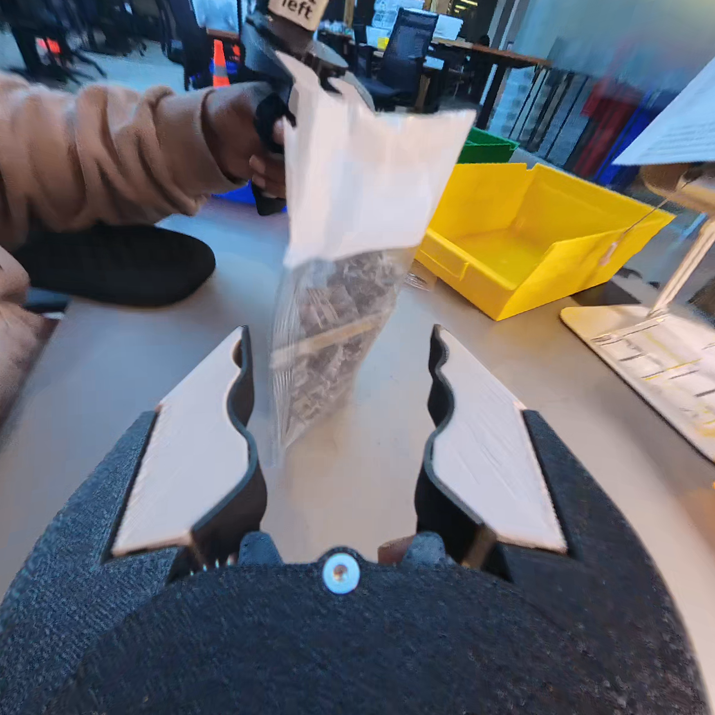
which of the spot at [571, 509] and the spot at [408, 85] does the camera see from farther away The spot at [408, 85].
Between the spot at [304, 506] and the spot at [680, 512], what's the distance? 26.9 centimetres.
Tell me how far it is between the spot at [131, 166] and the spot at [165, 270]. 9.3 centimetres.
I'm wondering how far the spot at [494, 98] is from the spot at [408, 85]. 78.9 centimetres.
